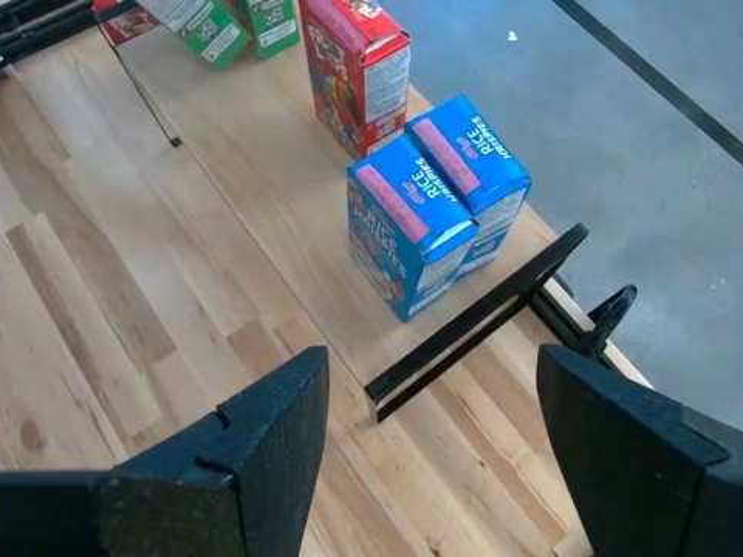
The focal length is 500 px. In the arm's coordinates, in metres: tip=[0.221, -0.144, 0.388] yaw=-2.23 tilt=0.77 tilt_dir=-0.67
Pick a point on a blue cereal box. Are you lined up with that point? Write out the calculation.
Blue cereal box: pixel (410, 226)
Spot straight below the gripper: (395, 465)
Offset right in the picture ≈ 0.002 m
Offset up in the picture ≈ 0.104 m
Picture right, in the arm's axes = (cos(yaw), sin(yaw)) = (cos(-2.23), sin(-2.23)) = (-0.612, -0.790)
Picture up, in the arm's axes = (-sin(yaw), cos(yaw)) = (0.790, -0.612)
Move = offset right * picture right + offset up * picture up = 0.002 * (-0.612, -0.790) + 0.104 * (0.790, -0.612) = (0.081, -0.065) m
Target = tip + move = (0.221, -0.144) + (0.081, -0.065) = (0.302, -0.209) m
Length of the move = sqrt(0.081^2 + (-0.065)^2) = 0.104 m
Lined up (within 0.02 m)? 0.104 >= 0.02, so no
